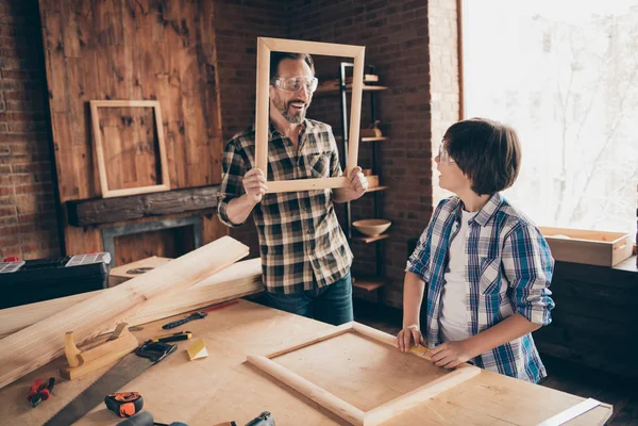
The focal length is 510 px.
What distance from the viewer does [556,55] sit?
12.1 ft

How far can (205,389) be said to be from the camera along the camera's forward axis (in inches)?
51.3

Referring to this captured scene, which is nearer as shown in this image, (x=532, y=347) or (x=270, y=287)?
(x=532, y=347)

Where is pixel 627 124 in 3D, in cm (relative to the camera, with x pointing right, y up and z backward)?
(204, 59, -338)

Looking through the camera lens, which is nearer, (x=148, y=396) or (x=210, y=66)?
(x=148, y=396)

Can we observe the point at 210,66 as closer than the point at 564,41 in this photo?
No

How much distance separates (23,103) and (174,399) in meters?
3.22

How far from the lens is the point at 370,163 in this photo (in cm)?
462

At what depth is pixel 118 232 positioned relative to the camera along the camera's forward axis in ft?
12.8

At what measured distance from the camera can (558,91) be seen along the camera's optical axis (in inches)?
146

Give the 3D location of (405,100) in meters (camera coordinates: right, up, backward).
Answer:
(0.71, 0.92, -4.20)

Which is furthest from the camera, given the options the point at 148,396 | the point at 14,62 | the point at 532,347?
the point at 14,62

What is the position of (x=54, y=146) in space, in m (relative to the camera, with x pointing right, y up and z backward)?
(-1.86, 0.47, -3.60)

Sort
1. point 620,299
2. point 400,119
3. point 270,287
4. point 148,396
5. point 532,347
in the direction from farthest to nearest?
1. point 400,119
2. point 620,299
3. point 270,287
4. point 532,347
5. point 148,396

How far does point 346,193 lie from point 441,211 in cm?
55

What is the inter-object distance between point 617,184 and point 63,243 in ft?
12.9

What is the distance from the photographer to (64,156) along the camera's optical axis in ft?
12.0

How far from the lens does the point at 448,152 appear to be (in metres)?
1.58

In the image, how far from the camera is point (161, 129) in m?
4.08

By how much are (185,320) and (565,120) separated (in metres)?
3.10

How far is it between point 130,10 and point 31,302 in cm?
288

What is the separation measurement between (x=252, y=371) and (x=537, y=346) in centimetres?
264

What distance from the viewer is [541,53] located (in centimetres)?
378
